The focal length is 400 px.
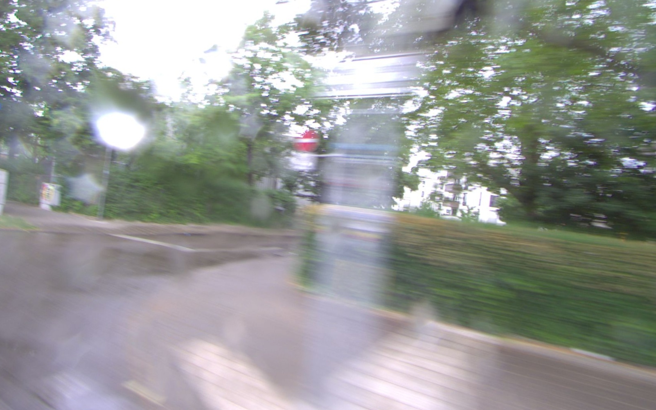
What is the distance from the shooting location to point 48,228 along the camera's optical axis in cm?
1239

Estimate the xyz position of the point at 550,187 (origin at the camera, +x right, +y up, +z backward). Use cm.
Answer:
(898, 69, -1680)

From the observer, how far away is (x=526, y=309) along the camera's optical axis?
223 inches

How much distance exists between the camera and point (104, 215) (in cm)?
1520

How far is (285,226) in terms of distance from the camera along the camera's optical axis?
25.2 m

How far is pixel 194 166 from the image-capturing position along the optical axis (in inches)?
710

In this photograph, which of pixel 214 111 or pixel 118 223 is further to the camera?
pixel 214 111

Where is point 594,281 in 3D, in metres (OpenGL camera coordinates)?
(3.40, -0.95, -5.32)

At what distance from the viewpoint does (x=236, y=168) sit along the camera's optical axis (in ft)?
75.3

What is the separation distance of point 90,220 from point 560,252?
15280 millimetres

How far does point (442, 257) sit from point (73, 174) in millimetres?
15483

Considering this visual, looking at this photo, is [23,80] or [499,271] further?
[23,80]

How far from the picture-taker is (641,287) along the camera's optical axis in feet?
16.6

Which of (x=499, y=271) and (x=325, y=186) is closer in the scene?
(x=499, y=271)

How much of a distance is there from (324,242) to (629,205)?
46.5 ft

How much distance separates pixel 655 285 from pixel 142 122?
672 inches

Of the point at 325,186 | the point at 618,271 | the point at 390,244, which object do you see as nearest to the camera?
the point at 618,271

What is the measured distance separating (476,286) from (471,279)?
0.12 meters

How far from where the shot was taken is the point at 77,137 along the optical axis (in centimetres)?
1466

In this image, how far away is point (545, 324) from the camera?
5552 mm

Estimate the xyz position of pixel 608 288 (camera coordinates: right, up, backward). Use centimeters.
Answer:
(359, -103, -534)

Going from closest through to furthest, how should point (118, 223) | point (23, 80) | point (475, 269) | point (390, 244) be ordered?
point (475, 269)
point (390, 244)
point (118, 223)
point (23, 80)

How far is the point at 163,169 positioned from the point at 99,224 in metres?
3.84
